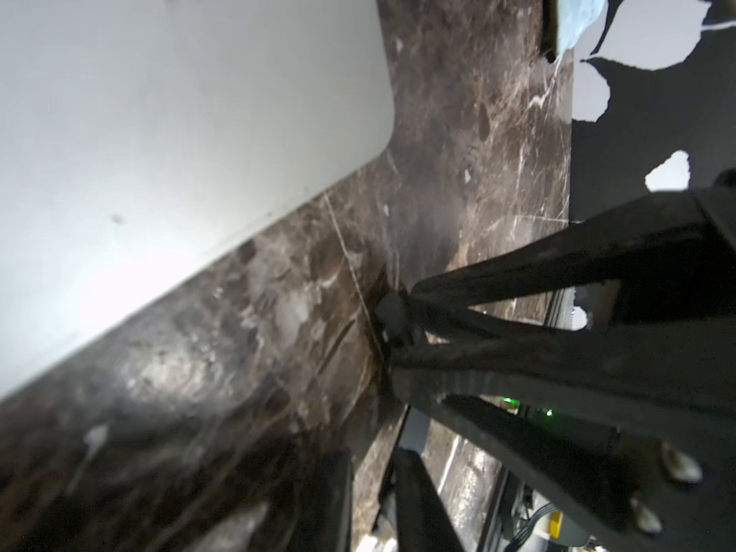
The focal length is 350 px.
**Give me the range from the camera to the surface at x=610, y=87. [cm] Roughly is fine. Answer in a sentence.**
The surface at x=610, y=87 lies at roughly 42 cm from the camera.

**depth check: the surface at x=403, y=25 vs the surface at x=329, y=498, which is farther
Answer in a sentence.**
Of the pair the surface at x=403, y=25 and the surface at x=329, y=498, the one farther out is the surface at x=403, y=25.

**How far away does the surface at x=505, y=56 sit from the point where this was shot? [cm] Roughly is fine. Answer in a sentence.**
Seen from the camera, the surface at x=505, y=56 lies at a depth of 18 cm.

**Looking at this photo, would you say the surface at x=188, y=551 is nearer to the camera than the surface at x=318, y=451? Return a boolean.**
True

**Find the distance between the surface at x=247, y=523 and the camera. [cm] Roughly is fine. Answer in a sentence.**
Along the camera's viewing axis, the surface at x=247, y=523 is 7 cm out.

